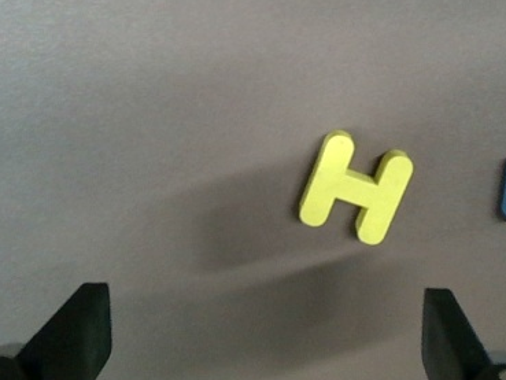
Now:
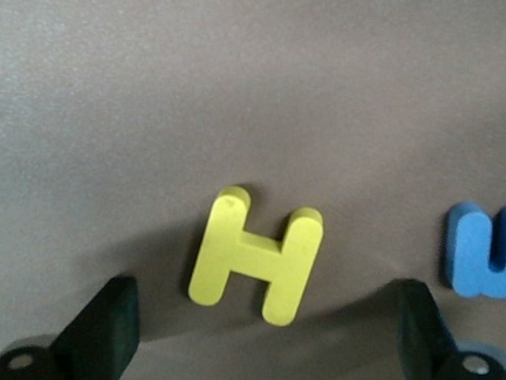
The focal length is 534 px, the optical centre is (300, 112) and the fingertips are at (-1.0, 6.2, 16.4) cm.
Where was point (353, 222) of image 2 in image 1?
[434, 163]
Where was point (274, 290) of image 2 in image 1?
[370, 215]
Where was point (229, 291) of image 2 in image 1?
[333, 215]
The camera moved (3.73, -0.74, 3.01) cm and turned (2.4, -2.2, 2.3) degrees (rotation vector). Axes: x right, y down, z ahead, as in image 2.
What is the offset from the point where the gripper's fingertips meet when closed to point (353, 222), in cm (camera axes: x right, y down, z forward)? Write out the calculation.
Same point in image 1: (434, 163)
Lens distortion: small
With the camera's turn undone = (434, 163) rotated by (-2.4, 2.2, -2.3) degrees = (459, 180)
Parallax in x = 459 - 353 = 106 px
Pixels from centre = 459 - 300 = 159 px
Depth = (focal length * move right - pixels from centre * move ahead) / parallax = (534 * 3.73 - 159 * 3.01) / 106 = (1991.82 - 478.59) / 106 = 1513.23 / 106 = 14.3 cm
Right of the camera = (x - centre x) * depth / focal length = (353 - 300) * 14.3 / 534 = 1.4 cm
Down from the camera = (y - centre y) * depth / focal length = (222 - 112) * 14.3 / 534 = 2.9 cm
From the fingertips = (right, down, depth) - fingertips = (1.4, 2.9, 14.3) - (-1.0, 6.2, 16.4) = (2.4, -3.3, -2.1) cm
Would the fingertips close on that exact spot? no
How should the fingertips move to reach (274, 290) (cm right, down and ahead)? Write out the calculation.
Same point in image 1: (370, 215)
Lens distortion: small
With the camera's turn undone = (370, 215) rotated by (-2.4, 2.2, -2.3) degrees = (396, 236)
Parallax in x = 396 - 274 = 122 px
Pixels from centre = 396 - 300 = 96 px
Depth = (focal length * move right - pixels from centre * move ahead) / parallax = (534 * 3.73 - 96 * 3.01) / 122 = (1991.82 - 288.96) / 122 = 1702.86 / 122 = 14.0 cm
Right of the camera = (x - centre x) * depth / focal length = (274 - 300) * 14.0 / 534 = -0.7 cm
Down from the camera = (y - centre y) * depth / focal length = (290 - 112) * 14.0 / 534 = 4.7 cm
From the fingertips = (right, down, depth) - fingertips = (-0.7, 4.7, 14.0) - (-1.0, 6.2, 16.4) = (0.3, -1.5, -2.4) cm
Would the fingertips close on that exact spot? maybe
